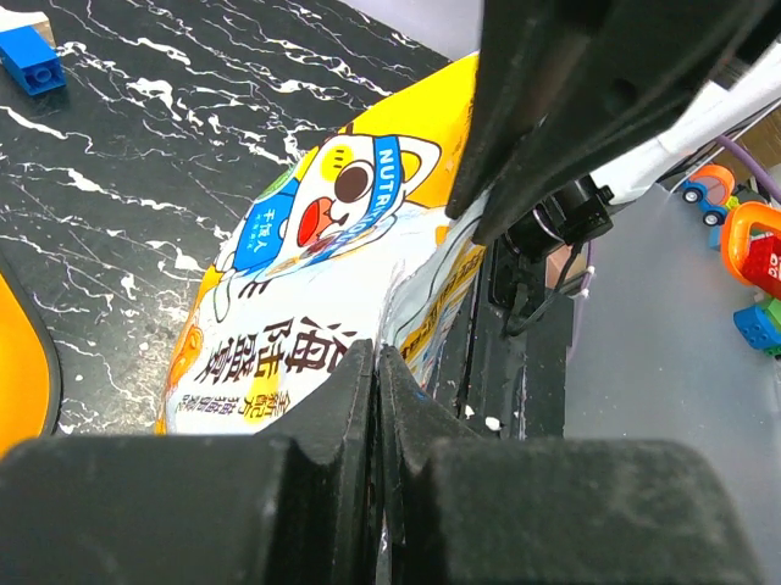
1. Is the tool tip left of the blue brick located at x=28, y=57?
Nope.
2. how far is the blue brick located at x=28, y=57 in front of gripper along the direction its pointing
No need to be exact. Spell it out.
Thirty-two centimetres.
